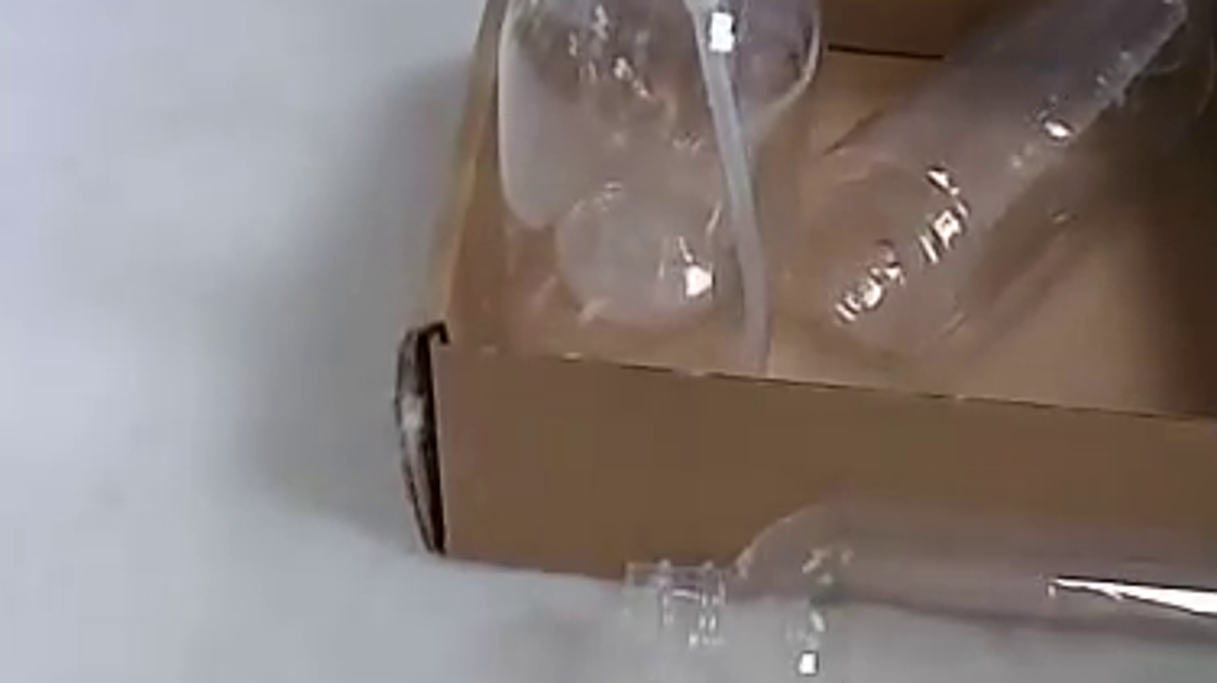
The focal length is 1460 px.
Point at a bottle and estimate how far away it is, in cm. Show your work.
Pixel: (956, 195)
Opposite edges: (931, 81), (1084, 234)
Apparent span = sqrt((1084 - 931)^2 + (234 - 81)^2) = 216 px
True span: about 5.1 cm
Depth = focal length * true span / apparent span = 1460 * 5.1 / 216 = 34.5 cm
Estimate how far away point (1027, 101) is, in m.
0.323
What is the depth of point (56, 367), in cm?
30.5
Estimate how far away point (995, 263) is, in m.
0.314
